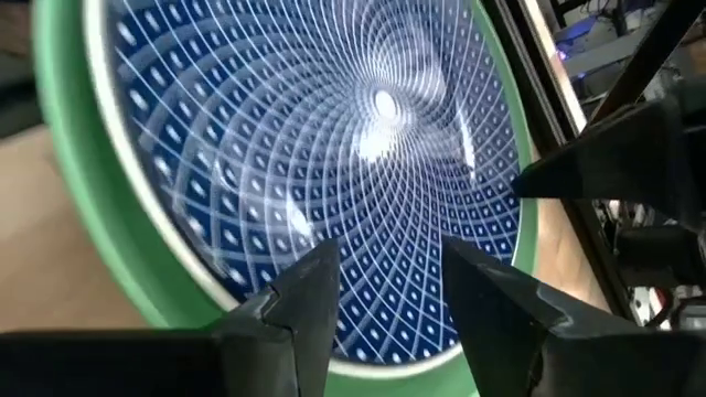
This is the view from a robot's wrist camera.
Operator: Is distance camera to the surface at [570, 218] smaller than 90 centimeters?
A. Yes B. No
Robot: A. Yes
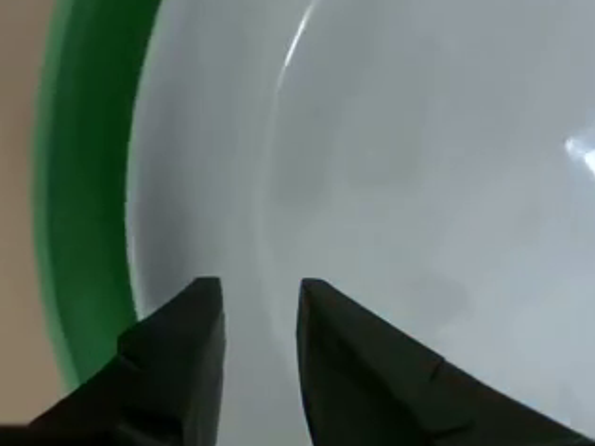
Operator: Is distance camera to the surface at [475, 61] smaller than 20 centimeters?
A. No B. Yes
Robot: B. Yes
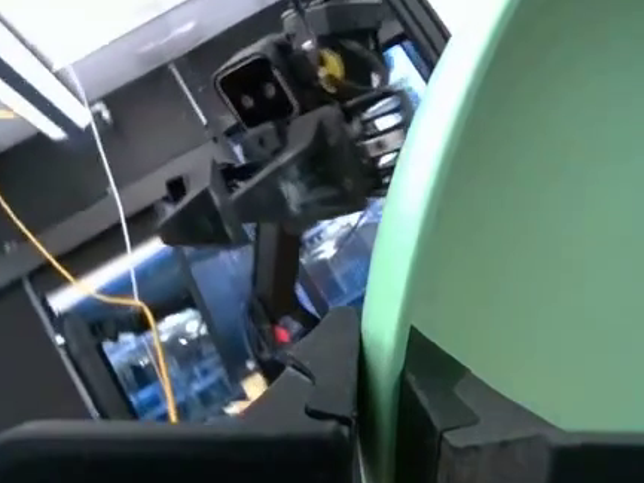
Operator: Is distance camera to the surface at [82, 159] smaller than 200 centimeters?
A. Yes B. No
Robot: B. No
